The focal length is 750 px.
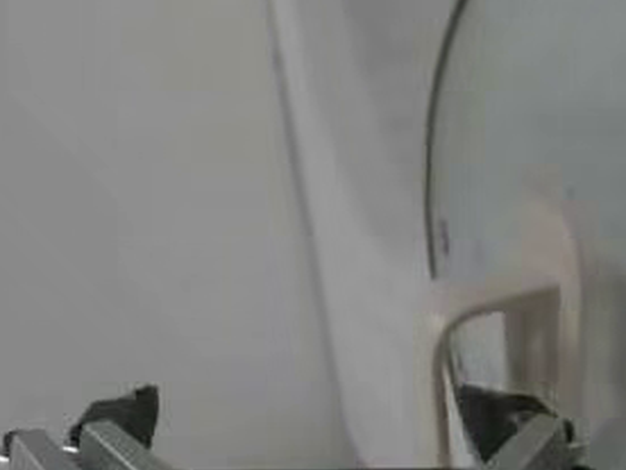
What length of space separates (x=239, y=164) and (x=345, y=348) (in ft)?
0.586

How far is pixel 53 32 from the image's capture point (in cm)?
58.7

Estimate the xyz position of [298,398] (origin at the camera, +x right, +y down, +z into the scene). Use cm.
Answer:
(-1.4, 14.6, 67.4)

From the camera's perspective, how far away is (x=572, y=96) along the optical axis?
0.242 meters

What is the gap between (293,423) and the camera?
0.674 m

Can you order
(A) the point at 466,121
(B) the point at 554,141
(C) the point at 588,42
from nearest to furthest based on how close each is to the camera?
(C) the point at 588,42 < (B) the point at 554,141 < (A) the point at 466,121

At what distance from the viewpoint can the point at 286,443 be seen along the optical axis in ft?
2.210

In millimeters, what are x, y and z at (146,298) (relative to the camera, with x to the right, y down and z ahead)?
(-142, 53, 626)

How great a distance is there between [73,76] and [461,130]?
1.258 feet

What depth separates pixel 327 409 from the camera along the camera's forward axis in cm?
68.4

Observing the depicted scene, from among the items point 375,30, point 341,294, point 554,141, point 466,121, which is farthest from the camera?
point 341,294

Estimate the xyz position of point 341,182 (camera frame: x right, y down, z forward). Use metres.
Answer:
(0.019, -0.036, 0.523)

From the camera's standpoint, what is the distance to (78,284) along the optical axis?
608 mm

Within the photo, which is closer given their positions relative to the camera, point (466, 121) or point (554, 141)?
point (554, 141)

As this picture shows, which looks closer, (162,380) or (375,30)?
(375,30)

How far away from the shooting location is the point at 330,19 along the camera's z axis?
1.536ft

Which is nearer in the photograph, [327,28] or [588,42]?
[588,42]

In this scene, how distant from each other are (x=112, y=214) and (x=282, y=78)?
0.181m

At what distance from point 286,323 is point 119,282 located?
15.1 centimetres

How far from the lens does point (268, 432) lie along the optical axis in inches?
26.30

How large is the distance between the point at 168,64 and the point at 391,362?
0.305 m

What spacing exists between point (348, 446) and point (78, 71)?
40.3 cm

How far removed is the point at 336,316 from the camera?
61.1 centimetres
